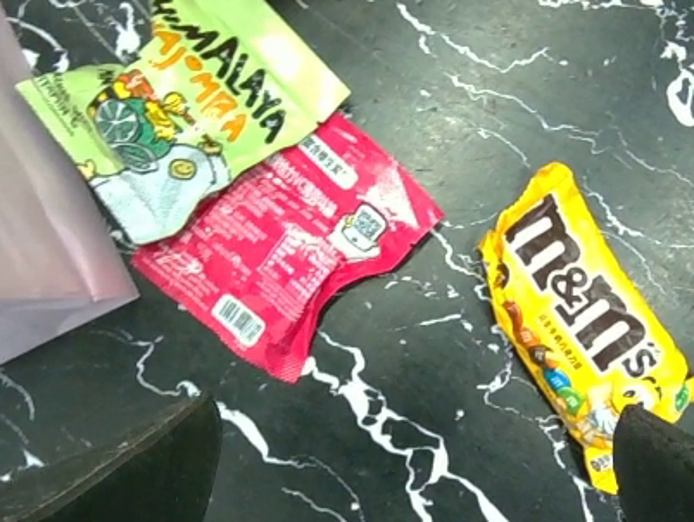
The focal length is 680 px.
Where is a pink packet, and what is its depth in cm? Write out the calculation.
Pixel: (327, 216)
Opposite edges: (208, 325), (373, 142)
Size in the image = √((373 - 208)² + (325 - 142)²) = 246 px
Actual size ≈ 10.2 cm
Distance = focal length · actual size / size in the image = 680 · 10.2 / 246 = 28.2 cm
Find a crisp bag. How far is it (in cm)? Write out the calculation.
Pixel: (223, 89)
Opposite edges: (85, 175), (277, 14)
Size in the image = √((277 - 85)² + (175 - 14)²) = 251 px
Actual size ≈ 10.0 cm
Distance = focal length · actual size / size in the image = 680 · 10.0 / 251 = 27.1 cm
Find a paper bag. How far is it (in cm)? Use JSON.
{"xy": [2, 260], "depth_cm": 20.1}
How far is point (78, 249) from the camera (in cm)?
25.0
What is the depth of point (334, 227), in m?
0.28
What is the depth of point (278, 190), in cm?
27.9
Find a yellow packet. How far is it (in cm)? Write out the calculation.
Pixel: (589, 337)
Opposite edges: (527, 365), (635, 291)
Size in the image = √((635 - 527)² + (365 - 291)²) = 131 px
Actual size ≈ 5.1 cm
Distance = focal length · actual size / size in the image = 680 · 5.1 / 131 = 26.5 cm
